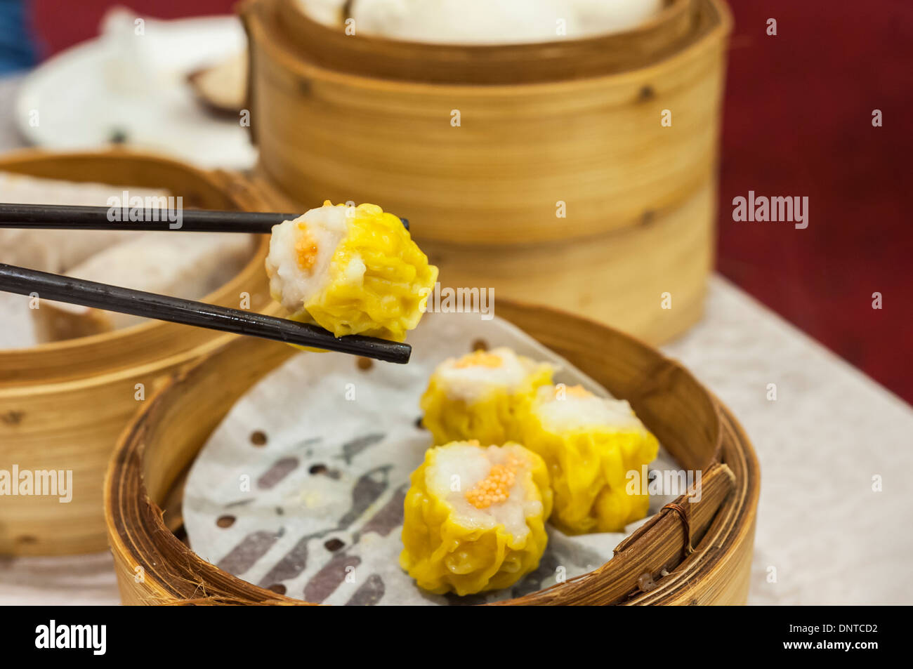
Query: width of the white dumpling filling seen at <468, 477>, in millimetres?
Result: 31 millimetres
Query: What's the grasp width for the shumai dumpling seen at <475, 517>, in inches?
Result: 1.6 inches
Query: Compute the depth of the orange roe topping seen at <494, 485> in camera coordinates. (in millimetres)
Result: 365 millimetres
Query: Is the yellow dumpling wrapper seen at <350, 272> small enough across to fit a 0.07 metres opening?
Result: yes
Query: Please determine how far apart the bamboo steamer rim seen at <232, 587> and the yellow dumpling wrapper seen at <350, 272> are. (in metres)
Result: 0.081 metres
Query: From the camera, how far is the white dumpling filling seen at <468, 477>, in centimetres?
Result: 36.9 centimetres
